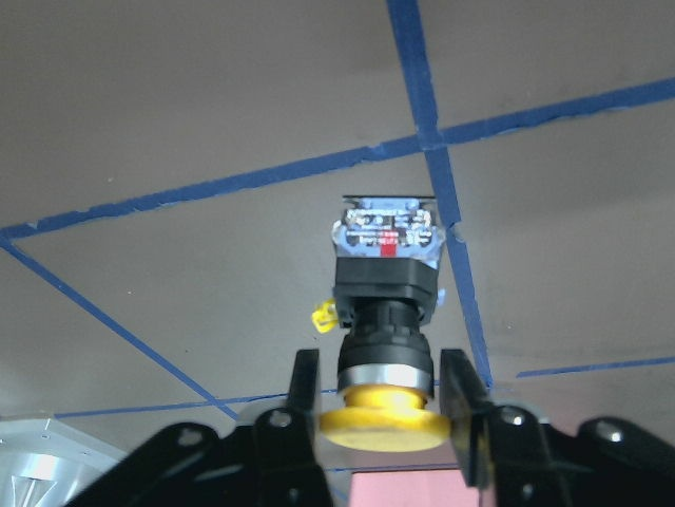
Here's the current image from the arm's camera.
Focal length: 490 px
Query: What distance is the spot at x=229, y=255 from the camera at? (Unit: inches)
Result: 10.7 in.
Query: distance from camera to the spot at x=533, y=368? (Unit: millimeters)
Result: 367 mm.
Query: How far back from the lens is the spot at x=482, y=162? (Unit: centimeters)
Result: 21.4 cm.
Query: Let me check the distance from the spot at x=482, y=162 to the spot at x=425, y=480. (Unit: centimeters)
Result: 48.6 cm.
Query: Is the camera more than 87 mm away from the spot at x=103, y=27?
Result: Yes.
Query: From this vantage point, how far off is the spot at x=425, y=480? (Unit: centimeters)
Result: 58.6 cm.
